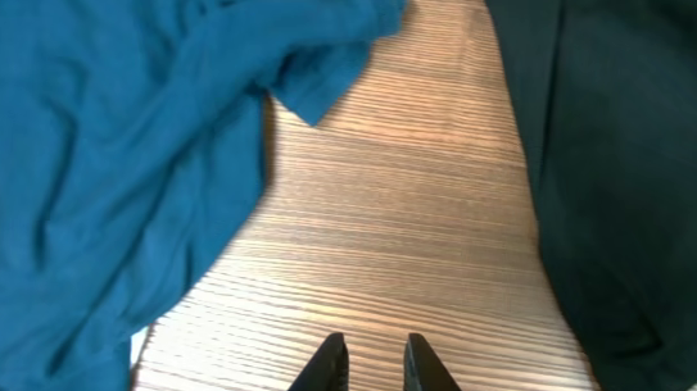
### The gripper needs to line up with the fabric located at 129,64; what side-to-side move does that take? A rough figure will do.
17 centimeters to the left

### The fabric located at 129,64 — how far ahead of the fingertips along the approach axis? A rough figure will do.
22 centimeters

